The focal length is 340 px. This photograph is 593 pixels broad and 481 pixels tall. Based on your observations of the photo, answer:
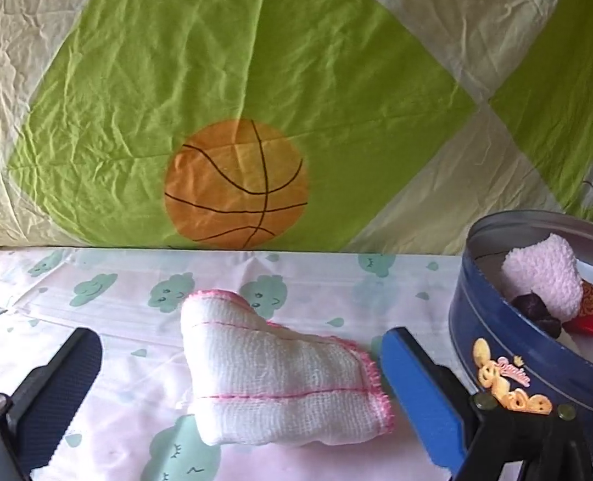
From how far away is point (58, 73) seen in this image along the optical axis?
0.254 m

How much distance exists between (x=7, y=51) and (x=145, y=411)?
1.351 ft

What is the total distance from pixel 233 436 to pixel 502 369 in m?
0.160

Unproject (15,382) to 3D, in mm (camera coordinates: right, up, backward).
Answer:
(-215, -117, -177)

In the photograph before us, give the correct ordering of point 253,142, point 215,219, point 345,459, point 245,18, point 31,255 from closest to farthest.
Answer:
1. point 345,459
2. point 245,18
3. point 253,142
4. point 215,219
5. point 31,255

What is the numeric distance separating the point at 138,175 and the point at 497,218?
14.69 inches

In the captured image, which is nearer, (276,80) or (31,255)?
(276,80)

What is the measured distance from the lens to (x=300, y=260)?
35.6 centimetres

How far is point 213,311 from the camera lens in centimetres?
19.7

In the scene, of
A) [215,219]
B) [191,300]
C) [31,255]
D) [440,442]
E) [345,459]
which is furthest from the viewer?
[31,255]

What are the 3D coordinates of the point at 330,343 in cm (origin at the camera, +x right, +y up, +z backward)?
(2.4, -6.8, -21.4)

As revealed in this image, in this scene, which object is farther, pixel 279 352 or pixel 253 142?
pixel 253 142

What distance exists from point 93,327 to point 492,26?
467 millimetres

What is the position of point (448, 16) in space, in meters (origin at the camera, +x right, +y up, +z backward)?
(0.148, 0.197, -0.231)

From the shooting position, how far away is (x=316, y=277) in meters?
0.333

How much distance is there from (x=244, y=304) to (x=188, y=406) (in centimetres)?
7.8

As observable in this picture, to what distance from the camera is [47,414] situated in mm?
60

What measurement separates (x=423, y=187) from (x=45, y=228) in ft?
1.532

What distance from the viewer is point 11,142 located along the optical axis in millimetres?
287

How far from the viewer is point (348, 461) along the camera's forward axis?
156 millimetres

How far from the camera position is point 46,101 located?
26.7cm

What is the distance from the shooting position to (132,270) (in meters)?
0.350
